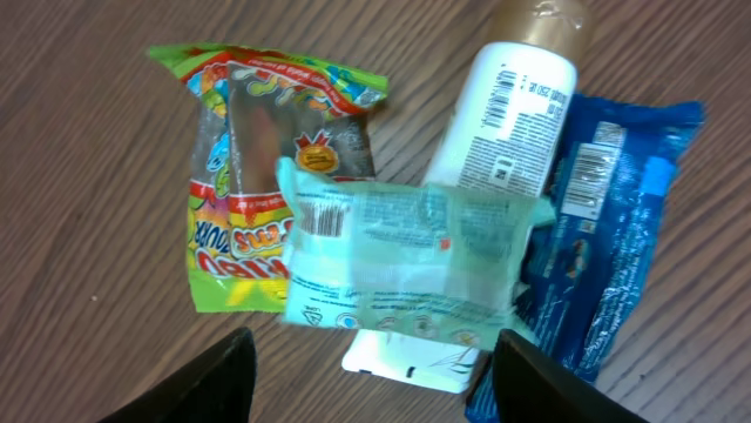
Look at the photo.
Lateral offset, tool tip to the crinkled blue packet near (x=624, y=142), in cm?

It comes to 12 centimetres to the right.

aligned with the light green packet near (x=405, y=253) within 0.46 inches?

no

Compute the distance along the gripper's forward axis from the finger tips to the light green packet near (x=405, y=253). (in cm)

About 7 centimetres.

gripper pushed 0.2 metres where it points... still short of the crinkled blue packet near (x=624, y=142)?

no

